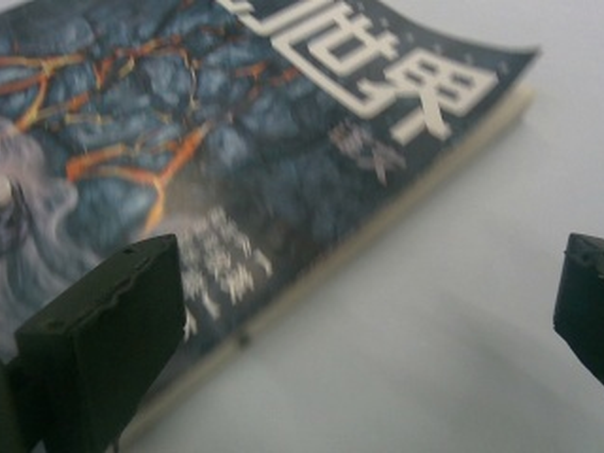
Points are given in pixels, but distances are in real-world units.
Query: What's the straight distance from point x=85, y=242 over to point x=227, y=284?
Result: I get 44 mm.
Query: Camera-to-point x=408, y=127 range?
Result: It's roughly 127 mm from the lens.
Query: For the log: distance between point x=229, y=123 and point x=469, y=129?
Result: Best guess: 77 mm.
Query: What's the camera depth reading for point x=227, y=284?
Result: Its depth is about 107 mm.
